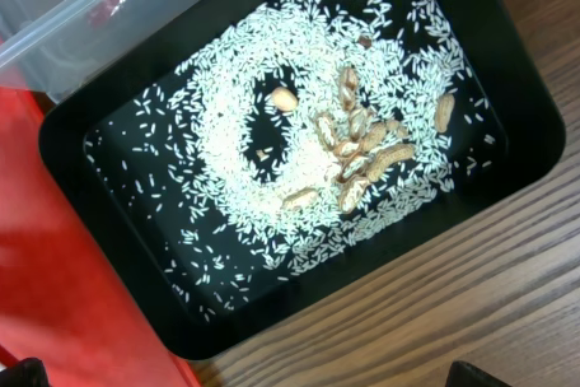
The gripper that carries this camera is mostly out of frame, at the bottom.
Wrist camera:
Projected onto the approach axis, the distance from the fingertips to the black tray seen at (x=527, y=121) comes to 17.8 centimetres.
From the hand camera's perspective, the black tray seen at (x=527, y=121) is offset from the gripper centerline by 2.8 centimetres up.
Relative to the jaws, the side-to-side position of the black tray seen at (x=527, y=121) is 16.7 centimetres to the right.
